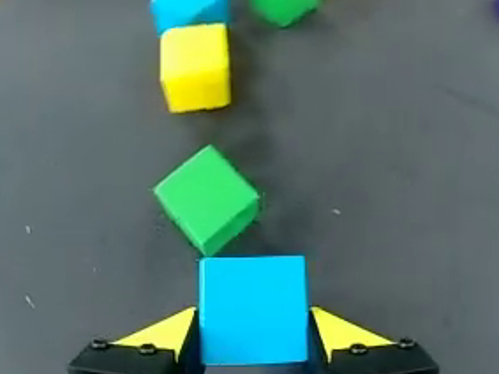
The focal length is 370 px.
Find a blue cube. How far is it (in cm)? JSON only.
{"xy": [253, 297], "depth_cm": 10.5}
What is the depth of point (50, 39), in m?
0.21
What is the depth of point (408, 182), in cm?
18.0
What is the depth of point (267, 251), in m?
0.16
